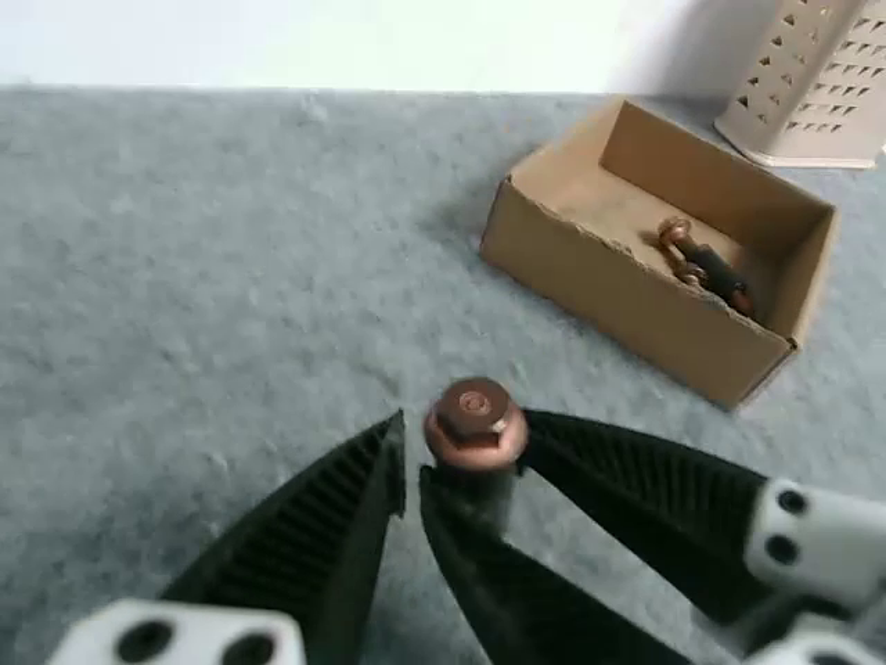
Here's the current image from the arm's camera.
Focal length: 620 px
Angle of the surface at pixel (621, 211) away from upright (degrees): 89
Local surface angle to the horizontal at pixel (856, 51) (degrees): 88
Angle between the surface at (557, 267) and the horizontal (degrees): 87
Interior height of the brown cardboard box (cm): 4.7
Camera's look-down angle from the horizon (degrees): 45
